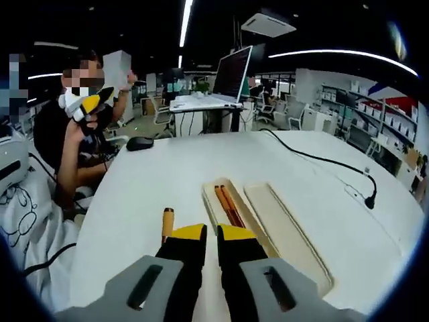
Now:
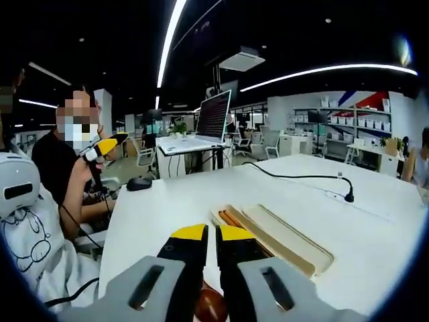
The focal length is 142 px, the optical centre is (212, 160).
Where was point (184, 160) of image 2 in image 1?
[202, 120]
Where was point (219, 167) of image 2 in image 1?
[233, 130]
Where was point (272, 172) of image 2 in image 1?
[290, 146]
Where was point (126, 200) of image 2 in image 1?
[122, 160]
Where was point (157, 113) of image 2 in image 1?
[179, 71]
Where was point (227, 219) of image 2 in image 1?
[223, 198]
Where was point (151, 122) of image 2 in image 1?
[172, 80]
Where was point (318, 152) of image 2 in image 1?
[341, 135]
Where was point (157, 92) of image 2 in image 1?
[180, 51]
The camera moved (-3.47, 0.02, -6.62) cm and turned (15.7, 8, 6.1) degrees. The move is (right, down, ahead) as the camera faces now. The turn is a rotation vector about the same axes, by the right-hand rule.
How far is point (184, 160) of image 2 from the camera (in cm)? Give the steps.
In image 1: (202, 120)
Lens distortion: small
Without the rotation = (202, 120) rotated by (-15.7, -8, -6.1) degrees = (180, 162)
Disparity in x = 180 - 184 = -4 px, too small to triangulate
Depth by eye ≈ 205.3 cm
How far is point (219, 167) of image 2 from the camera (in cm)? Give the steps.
In image 1: (233, 130)
Lens distortion: small
Without the rotation = (233, 130) rotated by (-15.7, -8, -6.1) degrees = (212, 168)
Disparity in x = 212 - 219 = -7 px, too small to triangulate
Depth by eye ≈ 80.7 cm
